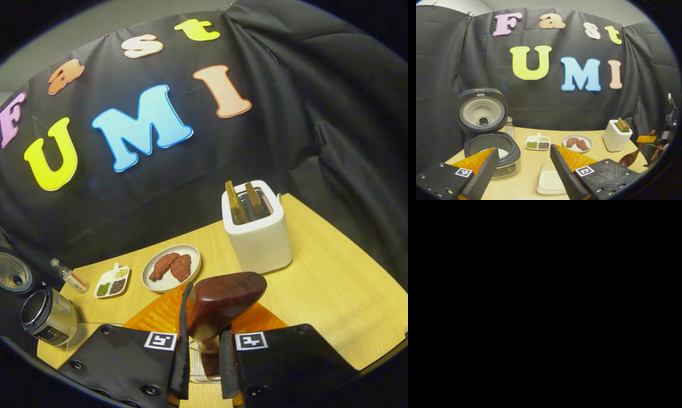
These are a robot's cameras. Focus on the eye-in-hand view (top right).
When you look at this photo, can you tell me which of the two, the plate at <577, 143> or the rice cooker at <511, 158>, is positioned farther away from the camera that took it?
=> plate
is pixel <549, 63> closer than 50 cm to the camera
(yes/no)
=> No
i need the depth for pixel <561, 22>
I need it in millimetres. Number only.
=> 745
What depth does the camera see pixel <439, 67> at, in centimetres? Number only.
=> 47.2
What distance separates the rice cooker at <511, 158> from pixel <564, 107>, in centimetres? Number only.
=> 64.4
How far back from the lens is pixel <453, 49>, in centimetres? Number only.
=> 56.5
